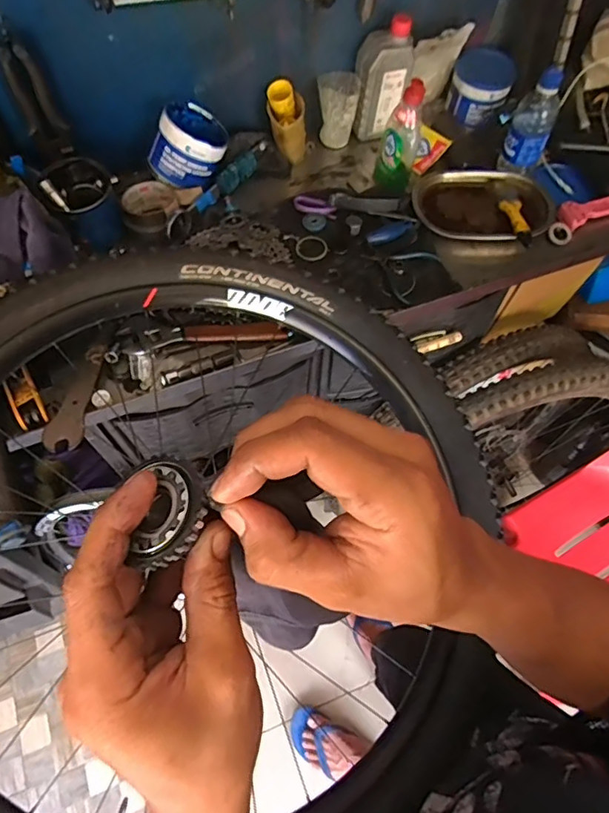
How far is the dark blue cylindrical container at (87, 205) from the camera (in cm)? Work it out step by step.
Opposite edges: (58, 161), (122, 244)
Actual span ≈ 15.5 cm
Span in pixels = √((122 − 58)² + (244 − 161)²) = 105 px
Focal length ≈ 520 px
Depth = focal length × actual span / span in pixels = 520 × 15.5 / 105 = 76.8 cm
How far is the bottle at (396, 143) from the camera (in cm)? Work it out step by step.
Opposite edges: (417, 78), (387, 193)
Actual span ≈ 19.0 cm
Span in pixels = √((417 − 387)² + (193 − 78)²) = 119 px
Depth = focal length × actual span / span in pixels = 520 × 19.0 / 119 = 83.0 cm
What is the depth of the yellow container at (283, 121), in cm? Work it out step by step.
Opposite edges: (287, 79), (290, 164)
Actual span ≈ 13.9 cm
Span in pixels = √((290 − 287)² + (164 − 79)²) = 85 px
Depth = focal length × actual span / span in pixels = 520 × 13.9 / 85 = 85.0 cm
